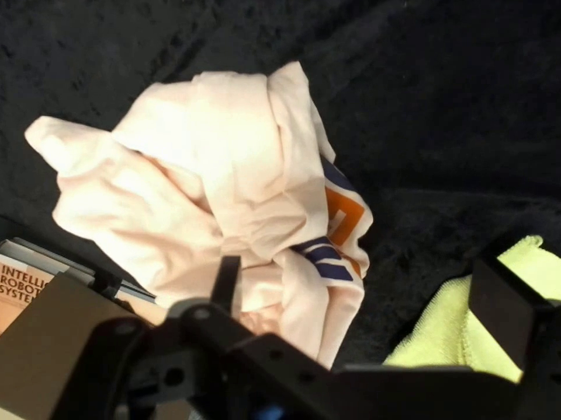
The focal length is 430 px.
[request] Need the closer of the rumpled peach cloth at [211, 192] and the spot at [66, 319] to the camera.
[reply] rumpled peach cloth at [211, 192]
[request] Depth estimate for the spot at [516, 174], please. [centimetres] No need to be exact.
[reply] 28
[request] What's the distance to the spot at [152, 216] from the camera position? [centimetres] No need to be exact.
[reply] 28
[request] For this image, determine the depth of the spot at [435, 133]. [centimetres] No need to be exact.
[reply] 27
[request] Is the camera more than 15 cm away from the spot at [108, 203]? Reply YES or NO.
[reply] YES.
